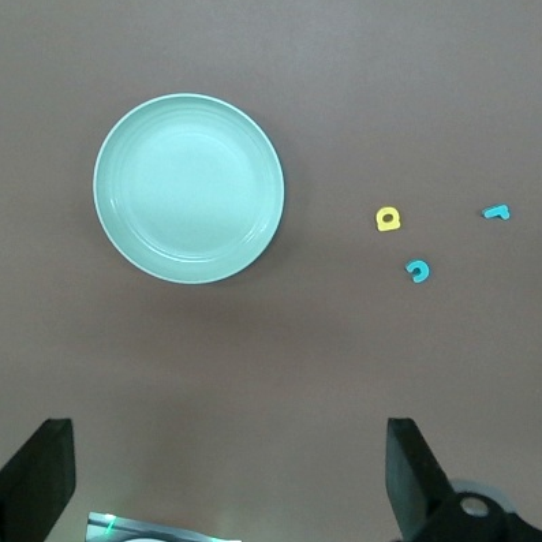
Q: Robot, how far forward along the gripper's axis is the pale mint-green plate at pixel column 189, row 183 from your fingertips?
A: Approx. 0.41m.
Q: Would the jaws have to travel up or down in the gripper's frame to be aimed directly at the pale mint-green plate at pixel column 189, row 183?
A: Up.
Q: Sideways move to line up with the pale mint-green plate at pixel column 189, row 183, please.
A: Left by 0.07m.
